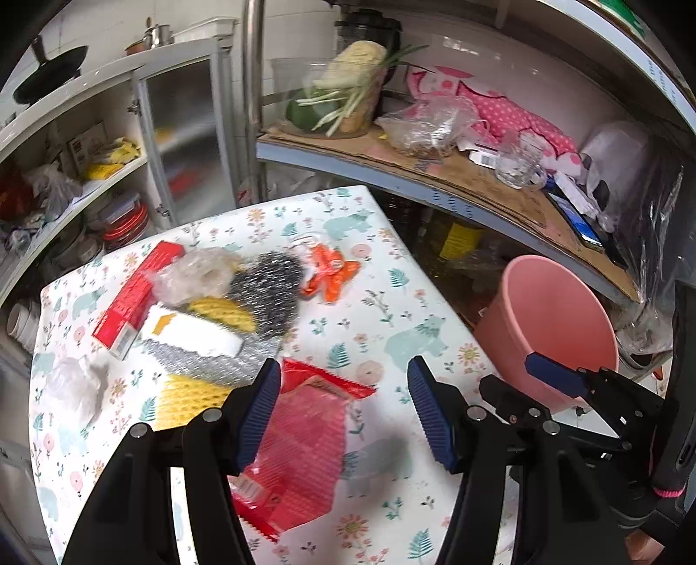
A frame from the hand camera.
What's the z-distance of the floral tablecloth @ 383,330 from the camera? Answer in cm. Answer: 23.6
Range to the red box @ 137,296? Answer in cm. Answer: 19.9
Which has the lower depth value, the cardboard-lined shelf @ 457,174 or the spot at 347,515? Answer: spot at 347,515
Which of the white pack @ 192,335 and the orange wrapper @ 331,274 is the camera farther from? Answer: orange wrapper
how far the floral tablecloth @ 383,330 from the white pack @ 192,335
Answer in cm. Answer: 16.4
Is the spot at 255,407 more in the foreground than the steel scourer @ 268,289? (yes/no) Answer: Yes.
